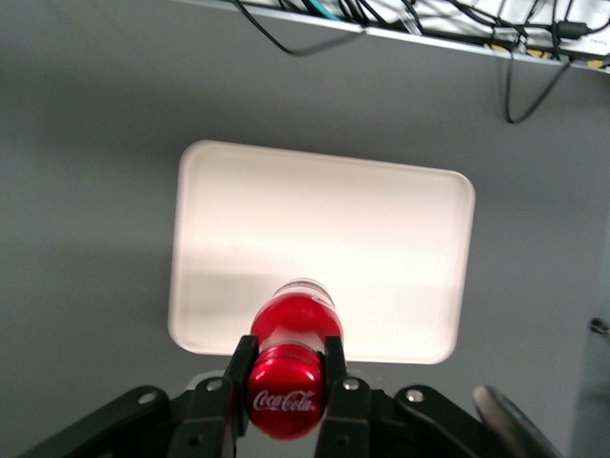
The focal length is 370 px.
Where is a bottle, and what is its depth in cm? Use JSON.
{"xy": [291, 363], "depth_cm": 12.0}
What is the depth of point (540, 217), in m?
0.52
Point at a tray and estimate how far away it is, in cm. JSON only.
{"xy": [400, 239], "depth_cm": 49.3}
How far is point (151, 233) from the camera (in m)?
0.45
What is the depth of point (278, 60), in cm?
45.8
